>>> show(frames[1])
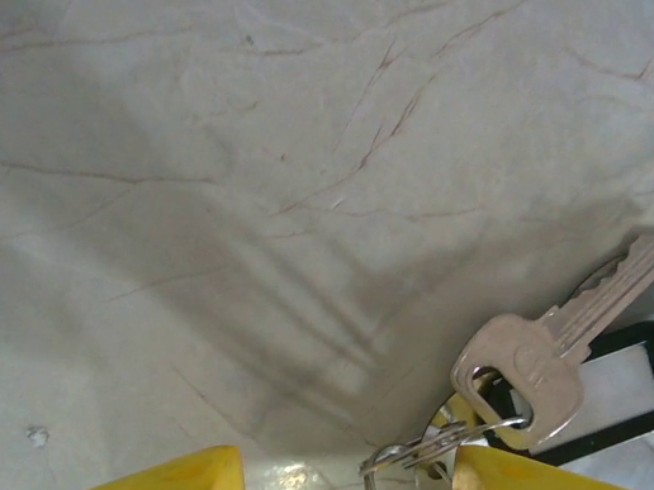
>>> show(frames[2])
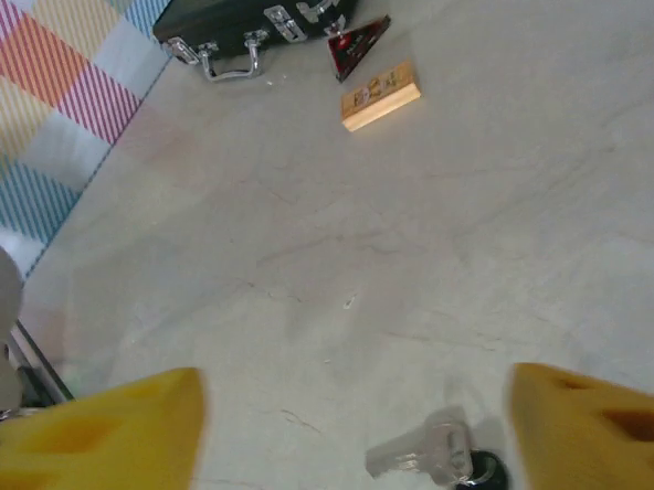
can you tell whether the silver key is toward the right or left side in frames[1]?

right

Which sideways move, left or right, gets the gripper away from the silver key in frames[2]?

left

